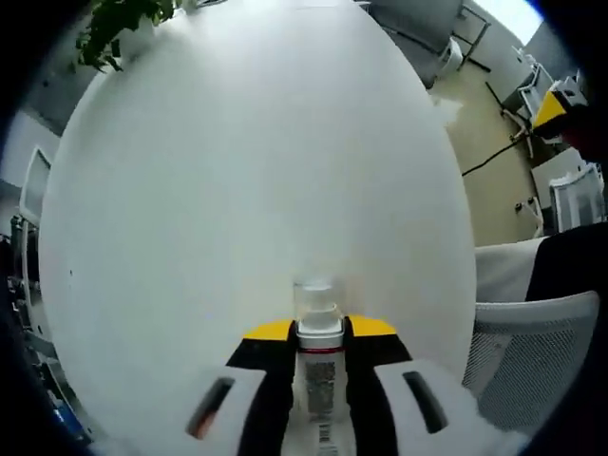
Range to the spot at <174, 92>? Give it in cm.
18.5 cm
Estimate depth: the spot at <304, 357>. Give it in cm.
9.3 cm
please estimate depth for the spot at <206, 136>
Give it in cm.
16.9 cm
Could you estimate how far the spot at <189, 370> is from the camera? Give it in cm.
13.3 cm
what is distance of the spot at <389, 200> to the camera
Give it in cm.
15.4 cm
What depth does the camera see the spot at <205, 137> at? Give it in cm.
16.9 cm
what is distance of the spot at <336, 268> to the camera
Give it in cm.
14.7 cm
